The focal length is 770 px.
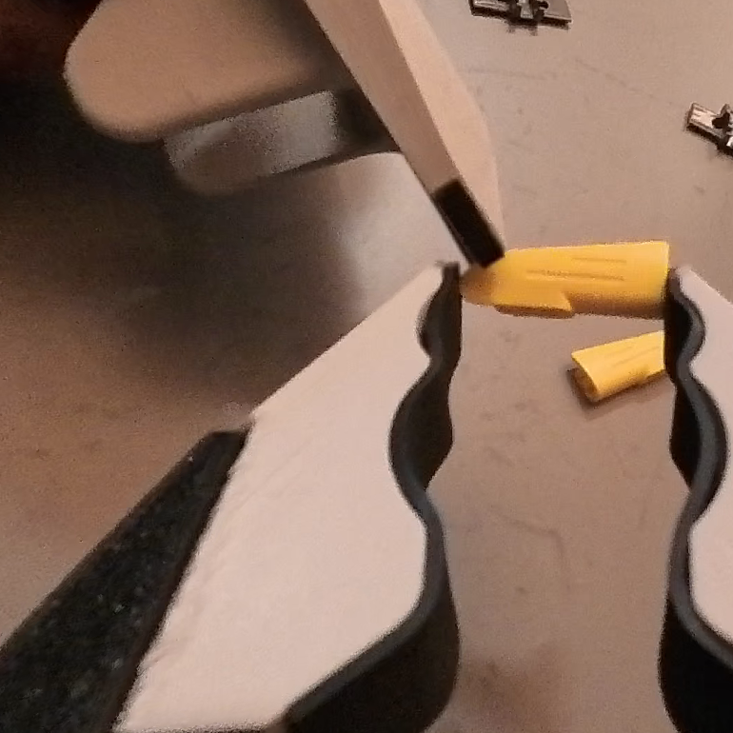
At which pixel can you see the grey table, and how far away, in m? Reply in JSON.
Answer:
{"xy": [603, 78], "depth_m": 0.263}

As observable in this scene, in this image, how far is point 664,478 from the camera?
0.198 metres

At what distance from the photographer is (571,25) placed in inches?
10.73

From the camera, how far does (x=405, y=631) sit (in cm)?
7.2

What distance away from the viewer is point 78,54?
0.149 metres

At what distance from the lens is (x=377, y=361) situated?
0.359 ft

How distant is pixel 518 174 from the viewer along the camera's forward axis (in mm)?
237

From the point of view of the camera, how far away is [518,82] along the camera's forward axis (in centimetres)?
25.4

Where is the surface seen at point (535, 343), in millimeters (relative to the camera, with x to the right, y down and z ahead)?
(50, -7, 211)

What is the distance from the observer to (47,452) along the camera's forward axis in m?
0.183
